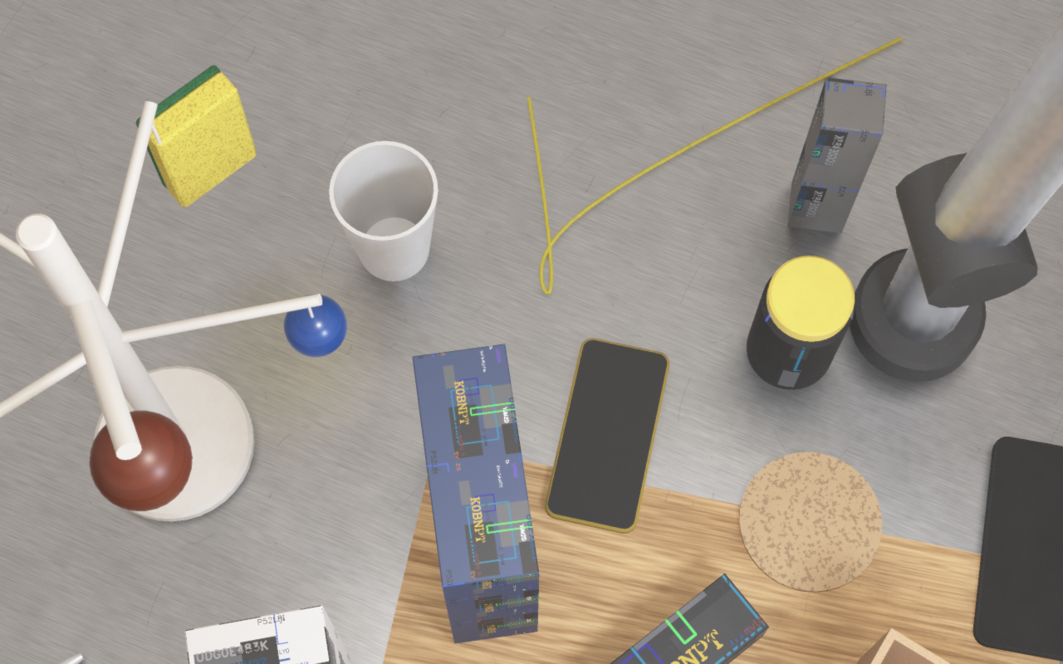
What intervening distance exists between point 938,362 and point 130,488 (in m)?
0.625

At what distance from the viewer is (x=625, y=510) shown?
4.358 feet

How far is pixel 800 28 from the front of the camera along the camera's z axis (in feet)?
4.833

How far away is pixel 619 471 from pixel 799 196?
24.6cm

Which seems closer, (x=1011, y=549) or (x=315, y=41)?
(x=1011, y=549)

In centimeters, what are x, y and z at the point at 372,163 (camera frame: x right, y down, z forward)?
(-11.7, -12.3, 133.7)

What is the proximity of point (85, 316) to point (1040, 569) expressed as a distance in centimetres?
70.4

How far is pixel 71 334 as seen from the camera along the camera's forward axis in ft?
4.540

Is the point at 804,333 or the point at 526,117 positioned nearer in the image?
the point at 804,333

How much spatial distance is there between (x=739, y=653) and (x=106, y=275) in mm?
517

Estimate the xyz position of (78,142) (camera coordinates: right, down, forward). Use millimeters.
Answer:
(-358, -150, 1438)

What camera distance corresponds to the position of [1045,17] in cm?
147.7

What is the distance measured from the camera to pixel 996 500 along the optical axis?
1.331 metres

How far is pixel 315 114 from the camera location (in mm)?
1446

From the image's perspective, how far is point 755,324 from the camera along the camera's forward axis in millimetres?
1321

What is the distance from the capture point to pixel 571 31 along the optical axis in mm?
1472
